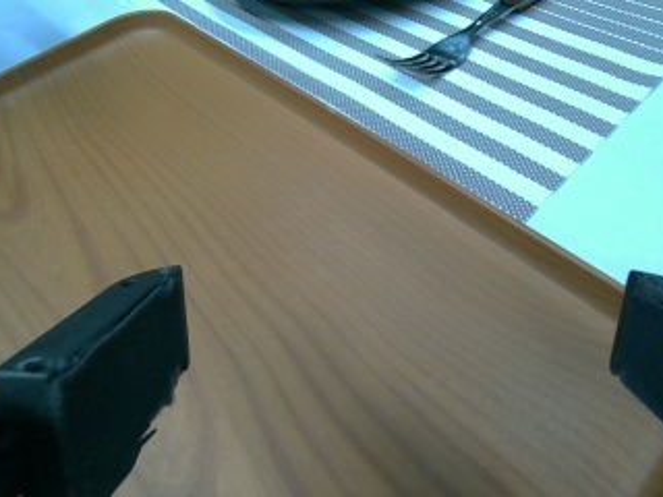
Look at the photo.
<question>camera to the fork at [452, 46] distance pls
Report lengths in meters. No need to be exact. Digits only.</question>
<answer>0.26</answer>
<question>How far apart are the fork at [452, 46] and the tray at [224, 208] in real space, point to point? Report lengths in meters. No need to be exact. Digits only.</question>
<answer>0.16</answer>
<question>Which has the lower depth value, the spot at pixel [525, 50] or the tray at [224, 208]?</question>
<answer>tray at [224, 208]</answer>
<question>Which is closer to the camera if you compare the spot at pixel [133, 357] and the spot at pixel [419, 23]?</question>
<answer>spot at pixel [133, 357]</answer>
